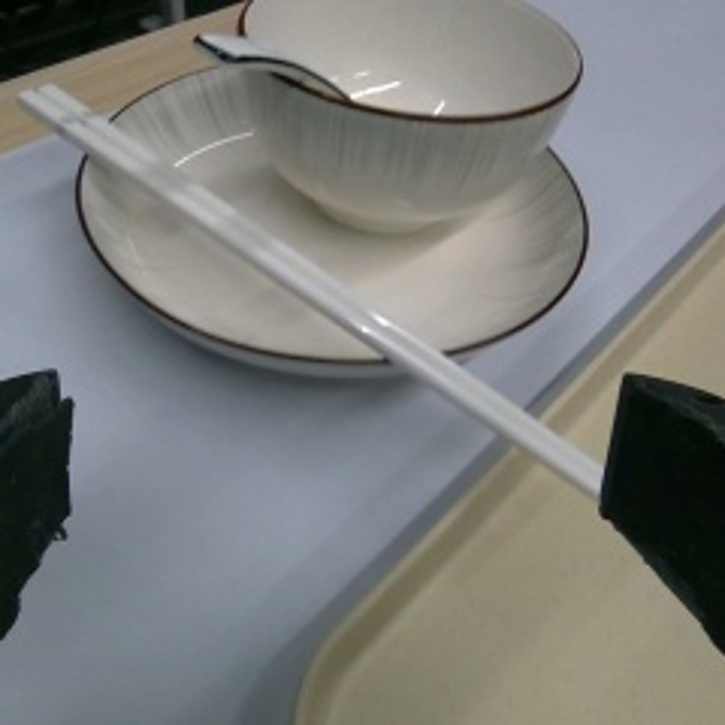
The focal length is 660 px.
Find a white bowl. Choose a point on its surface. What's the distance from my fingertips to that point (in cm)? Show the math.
Where the fingertips would meet: at (333, 406), depth ~ 11.4 cm
White bowl: at (457, 70), depth ~ 25.8 cm
Forward = object depth - fingertip depth = 25.8 - 11.4 = 14.4 cm
Right of the fingertips ~ 6.1 cm
Down from the fingertips ~ -12.3 cm
Distance = sqrt(forward**2 + right**2 + down**2) = sqrt(14.4**2 + 6.1**2 + (-12.3)**2) = 19.9 cm
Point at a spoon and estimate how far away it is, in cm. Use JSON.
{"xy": [237, 52], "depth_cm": 16.9}
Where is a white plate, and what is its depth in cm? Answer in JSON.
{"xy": [466, 279], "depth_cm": 24.0}
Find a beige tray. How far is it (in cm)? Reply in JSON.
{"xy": [521, 626], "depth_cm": 16.9}
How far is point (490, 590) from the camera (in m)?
0.17
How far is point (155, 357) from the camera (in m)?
0.22
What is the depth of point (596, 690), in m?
0.16
